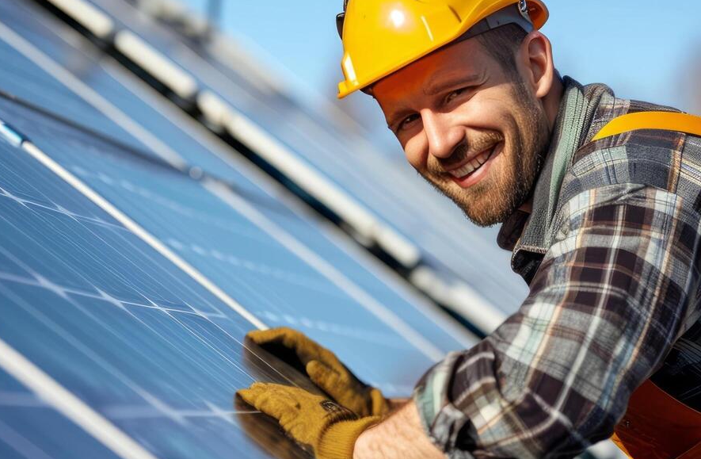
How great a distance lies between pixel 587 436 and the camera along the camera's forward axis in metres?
2.18

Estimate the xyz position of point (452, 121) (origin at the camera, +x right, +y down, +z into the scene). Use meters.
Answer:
(0.28, -0.29, 3.02)

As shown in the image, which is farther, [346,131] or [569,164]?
[346,131]

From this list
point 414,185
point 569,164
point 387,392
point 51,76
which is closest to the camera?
point 569,164

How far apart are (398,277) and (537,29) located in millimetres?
2742

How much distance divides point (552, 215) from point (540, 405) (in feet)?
3.11

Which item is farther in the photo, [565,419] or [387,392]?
[387,392]

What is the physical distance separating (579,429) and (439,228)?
5.91m

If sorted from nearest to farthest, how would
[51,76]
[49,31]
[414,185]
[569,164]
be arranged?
[569,164] → [51,76] → [49,31] → [414,185]

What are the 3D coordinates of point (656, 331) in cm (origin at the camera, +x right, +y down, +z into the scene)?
(64, 21, 227)

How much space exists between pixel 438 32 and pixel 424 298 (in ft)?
9.65

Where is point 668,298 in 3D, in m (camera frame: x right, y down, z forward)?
(0.67, 0.15, 2.30)

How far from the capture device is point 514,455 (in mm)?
2203

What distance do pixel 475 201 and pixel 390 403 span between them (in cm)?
69

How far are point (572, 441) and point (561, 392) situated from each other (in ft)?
0.36

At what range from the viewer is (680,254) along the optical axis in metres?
2.34

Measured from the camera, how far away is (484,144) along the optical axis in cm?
302

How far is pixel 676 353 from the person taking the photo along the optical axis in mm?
2731

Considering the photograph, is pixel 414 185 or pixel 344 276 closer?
pixel 344 276

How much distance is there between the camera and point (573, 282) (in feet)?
7.45

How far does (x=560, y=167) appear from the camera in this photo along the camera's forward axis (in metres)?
3.02

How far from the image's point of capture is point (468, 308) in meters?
5.57

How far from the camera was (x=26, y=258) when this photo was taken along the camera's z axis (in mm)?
2511
